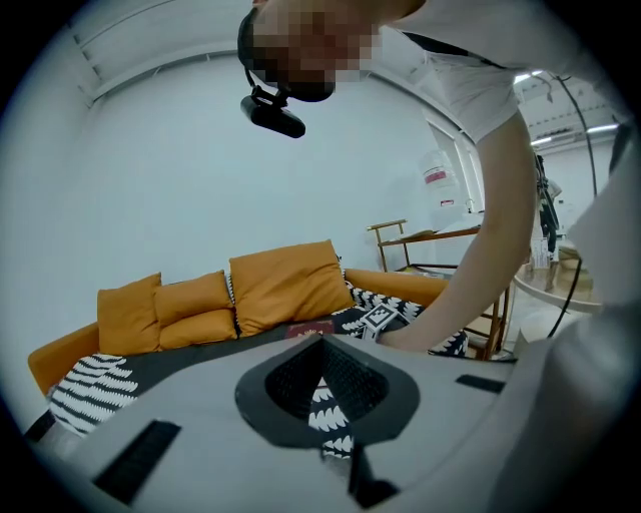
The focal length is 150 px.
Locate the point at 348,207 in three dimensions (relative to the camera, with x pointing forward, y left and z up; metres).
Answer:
(1.059, -0.206, 0.361)

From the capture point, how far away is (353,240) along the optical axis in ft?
3.534

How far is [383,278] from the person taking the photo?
61.6 centimetres

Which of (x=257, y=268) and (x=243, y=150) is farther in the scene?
(x=243, y=150)

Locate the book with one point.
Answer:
(308, 330)

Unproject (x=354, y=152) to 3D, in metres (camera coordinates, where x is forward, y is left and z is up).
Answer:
(1.060, -0.277, 0.844)

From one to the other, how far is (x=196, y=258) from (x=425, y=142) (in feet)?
8.194

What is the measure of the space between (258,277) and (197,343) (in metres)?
0.423

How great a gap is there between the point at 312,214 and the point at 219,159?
2.410 feet

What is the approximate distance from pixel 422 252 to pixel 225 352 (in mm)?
1515

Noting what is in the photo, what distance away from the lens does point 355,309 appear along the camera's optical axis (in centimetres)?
64.2

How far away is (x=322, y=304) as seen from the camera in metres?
0.662

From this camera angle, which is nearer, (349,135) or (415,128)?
(349,135)

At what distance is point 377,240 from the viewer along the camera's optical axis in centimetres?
112.9

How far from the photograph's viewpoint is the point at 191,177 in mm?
732

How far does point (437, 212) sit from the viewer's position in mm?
1019

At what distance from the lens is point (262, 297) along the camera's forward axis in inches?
25.40
